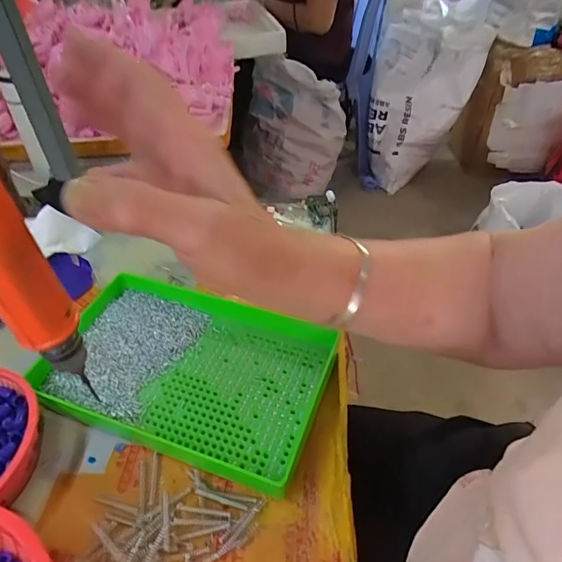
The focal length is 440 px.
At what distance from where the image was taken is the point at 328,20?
1.23 meters

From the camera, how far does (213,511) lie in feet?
1.03

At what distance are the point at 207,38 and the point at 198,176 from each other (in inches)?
36.07

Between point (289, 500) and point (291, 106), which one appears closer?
point (289, 500)

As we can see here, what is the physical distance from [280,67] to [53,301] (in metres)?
1.26

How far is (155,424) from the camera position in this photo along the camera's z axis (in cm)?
36.6

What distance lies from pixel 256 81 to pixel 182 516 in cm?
134.1

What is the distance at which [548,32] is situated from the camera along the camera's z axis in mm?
1336

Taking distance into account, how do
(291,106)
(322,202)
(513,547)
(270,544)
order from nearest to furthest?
(513,547) → (270,544) → (322,202) → (291,106)

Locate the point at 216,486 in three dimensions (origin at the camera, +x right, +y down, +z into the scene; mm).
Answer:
(-49, 158, 336)

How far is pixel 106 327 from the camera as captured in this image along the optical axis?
42.9 centimetres

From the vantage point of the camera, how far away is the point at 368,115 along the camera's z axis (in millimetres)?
1678

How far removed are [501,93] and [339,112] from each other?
0.62 metres

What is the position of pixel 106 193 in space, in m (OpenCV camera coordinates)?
(-0.072, -0.036, 0.181)

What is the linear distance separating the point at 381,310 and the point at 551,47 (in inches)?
60.90

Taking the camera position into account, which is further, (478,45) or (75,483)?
(478,45)

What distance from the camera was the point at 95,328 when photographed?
0.43m

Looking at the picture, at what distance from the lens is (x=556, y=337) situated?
1.051 feet

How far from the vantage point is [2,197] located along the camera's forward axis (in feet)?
0.65

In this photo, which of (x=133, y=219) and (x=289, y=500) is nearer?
(x=133, y=219)

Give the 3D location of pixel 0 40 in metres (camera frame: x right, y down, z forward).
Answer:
(-0.283, -0.243, 0.440)

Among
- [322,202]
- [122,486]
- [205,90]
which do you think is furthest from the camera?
[205,90]

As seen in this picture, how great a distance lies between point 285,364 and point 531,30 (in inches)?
70.01
